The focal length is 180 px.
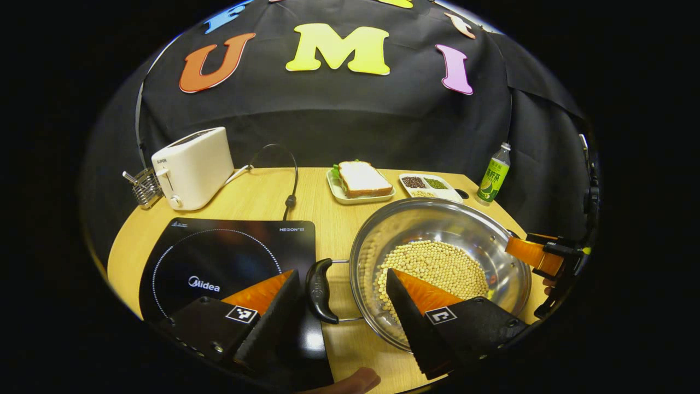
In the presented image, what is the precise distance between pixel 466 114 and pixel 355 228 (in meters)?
0.651

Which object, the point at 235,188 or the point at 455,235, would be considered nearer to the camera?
the point at 455,235

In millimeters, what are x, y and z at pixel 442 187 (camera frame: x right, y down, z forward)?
(252, -37, 418)

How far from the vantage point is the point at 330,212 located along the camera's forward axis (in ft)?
1.057

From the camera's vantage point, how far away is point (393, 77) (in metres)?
0.431

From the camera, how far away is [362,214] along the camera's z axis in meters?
0.325

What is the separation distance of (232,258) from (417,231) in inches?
10.28

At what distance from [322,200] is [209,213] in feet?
0.803

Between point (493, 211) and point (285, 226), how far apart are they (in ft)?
1.639

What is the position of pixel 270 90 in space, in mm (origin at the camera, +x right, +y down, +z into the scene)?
(-240, -385, 404)

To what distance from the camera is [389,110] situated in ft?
1.649

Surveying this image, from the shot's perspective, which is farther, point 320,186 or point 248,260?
point 320,186

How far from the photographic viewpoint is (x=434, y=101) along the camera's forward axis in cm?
47.6

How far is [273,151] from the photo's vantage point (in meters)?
0.514

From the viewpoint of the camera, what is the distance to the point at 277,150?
20.28 inches

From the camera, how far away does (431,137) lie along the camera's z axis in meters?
0.555

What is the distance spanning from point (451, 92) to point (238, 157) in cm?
82.0

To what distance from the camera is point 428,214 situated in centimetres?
25.3

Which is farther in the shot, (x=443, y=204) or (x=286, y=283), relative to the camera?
(x=443, y=204)

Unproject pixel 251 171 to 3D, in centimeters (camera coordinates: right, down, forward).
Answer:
(-28.2, -9.3, 45.1)

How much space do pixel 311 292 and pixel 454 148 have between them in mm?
708

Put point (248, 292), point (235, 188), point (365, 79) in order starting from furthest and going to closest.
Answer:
point (365, 79) → point (235, 188) → point (248, 292)

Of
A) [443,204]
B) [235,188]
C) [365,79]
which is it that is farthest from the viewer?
[365,79]
